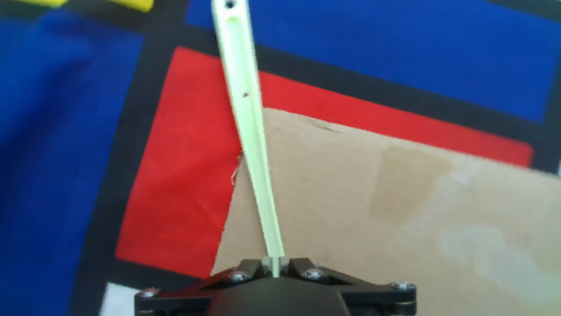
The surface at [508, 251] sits 30.8 cm from the camera.
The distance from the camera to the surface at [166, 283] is 31.0 cm.
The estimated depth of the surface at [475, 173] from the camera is 31.1 cm.
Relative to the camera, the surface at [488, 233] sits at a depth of 30.9 cm.
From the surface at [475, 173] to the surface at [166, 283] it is 25.6 cm.
